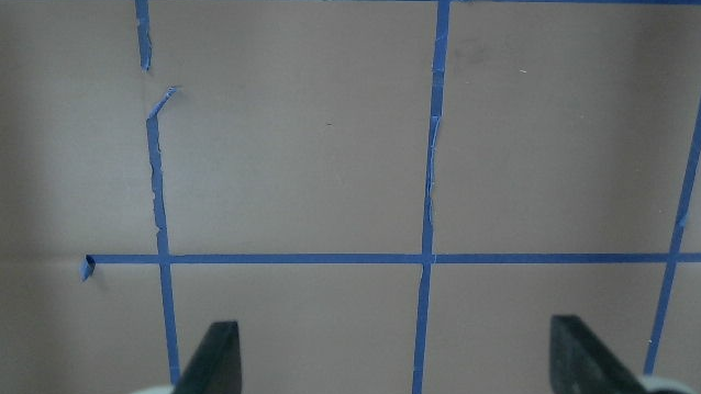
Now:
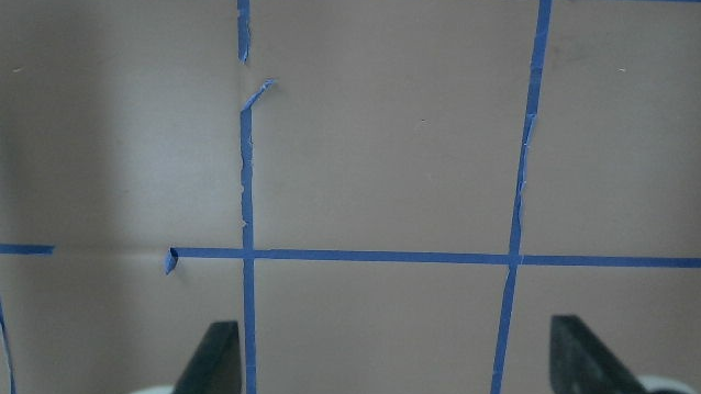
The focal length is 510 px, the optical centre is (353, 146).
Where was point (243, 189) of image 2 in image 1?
[154, 195]
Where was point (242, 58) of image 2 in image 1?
[144, 67]
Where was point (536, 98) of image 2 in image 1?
[440, 100]
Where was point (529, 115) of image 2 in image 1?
[433, 118]
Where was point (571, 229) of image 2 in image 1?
[482, 228]
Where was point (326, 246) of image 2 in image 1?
[241, 250]
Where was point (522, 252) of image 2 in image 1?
[435, 252]
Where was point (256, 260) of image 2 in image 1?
[172, 265]
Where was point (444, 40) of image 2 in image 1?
[345, 45]
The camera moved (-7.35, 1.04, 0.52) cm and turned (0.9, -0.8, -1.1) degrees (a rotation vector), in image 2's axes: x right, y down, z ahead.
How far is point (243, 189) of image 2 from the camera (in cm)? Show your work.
Same point in image 1: (154, 195)
Lens distortion: small
Without the rotation = (154, 195) rotated by (-0.9, 0.8, 1.1) degrees = (161, 199)
Parallax in x = 161 − 243 = -82 px
Pixels from centre = 161 − 353 = -192 px
Depth = (focal length × move right − pixels from centre × move ahead) / parallax = (510 × (-7.35) − (-192) × 0.52) / (-82) = (-3748.5 − (-99.84)) / (-82) = -3648.66 / (-82) = 44.5 cm
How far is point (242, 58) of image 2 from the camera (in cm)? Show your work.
Same point in image 1: (144, 67)
Lens distortion: small
Without the rotation = (144, 67) rotated by (-0.9, 0.8, 1.1) degrees = (154, 72)
Parallax in x = 154 − 242 = -88 px
Pixels from centre = 154 − 353 = -199 px
Depth = (focal length × move right − pixels from centre × move ahead) / parallax = (510 × (-7.35) − (-199) × 0.52) / (-88) = (-3748.5 − (-103.48)) / (-88) = -3645.02 / (-88) = 41.4 cm
